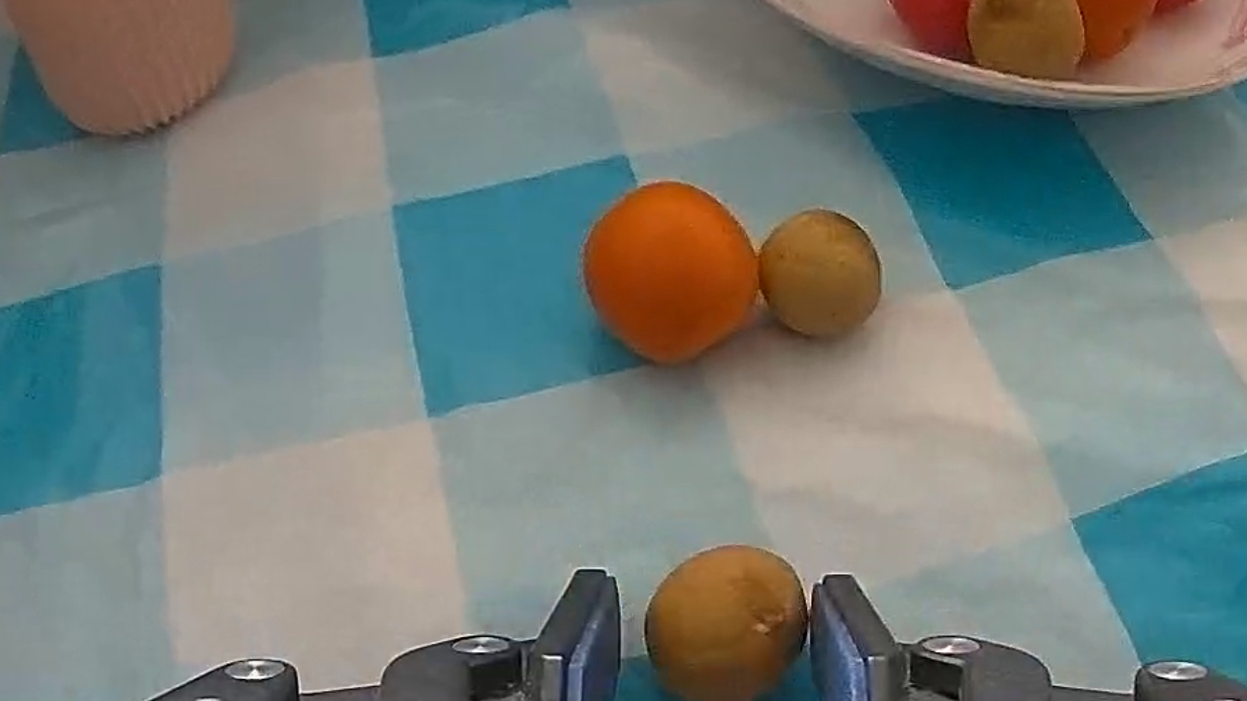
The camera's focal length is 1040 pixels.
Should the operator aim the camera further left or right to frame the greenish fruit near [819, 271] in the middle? right
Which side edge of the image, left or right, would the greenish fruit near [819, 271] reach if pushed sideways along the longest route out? left
